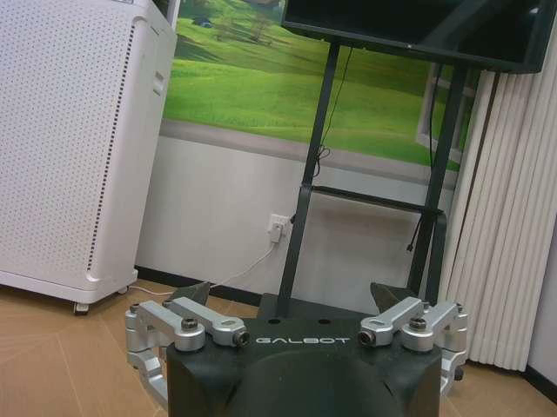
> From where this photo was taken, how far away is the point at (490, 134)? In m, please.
Approximately 1.332 metres
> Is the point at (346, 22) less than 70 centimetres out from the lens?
No
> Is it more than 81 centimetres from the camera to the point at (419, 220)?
Yes
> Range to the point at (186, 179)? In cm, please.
Approximately 159.6 centimetres
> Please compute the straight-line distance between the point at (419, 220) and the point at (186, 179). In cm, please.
Approximately 104.7 centimetres
